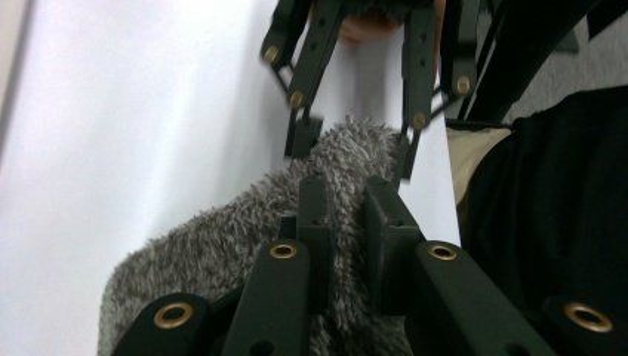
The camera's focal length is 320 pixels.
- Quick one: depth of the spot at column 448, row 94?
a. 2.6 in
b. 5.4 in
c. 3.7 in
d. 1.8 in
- b
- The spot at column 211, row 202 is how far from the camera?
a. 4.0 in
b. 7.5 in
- b
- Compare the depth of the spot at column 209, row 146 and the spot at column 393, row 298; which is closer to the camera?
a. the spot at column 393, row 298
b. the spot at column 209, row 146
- a
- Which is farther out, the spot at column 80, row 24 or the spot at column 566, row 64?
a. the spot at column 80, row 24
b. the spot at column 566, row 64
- b
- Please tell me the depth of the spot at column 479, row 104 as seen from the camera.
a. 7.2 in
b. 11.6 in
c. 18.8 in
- c
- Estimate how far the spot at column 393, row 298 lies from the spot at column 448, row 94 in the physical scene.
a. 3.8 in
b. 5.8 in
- a
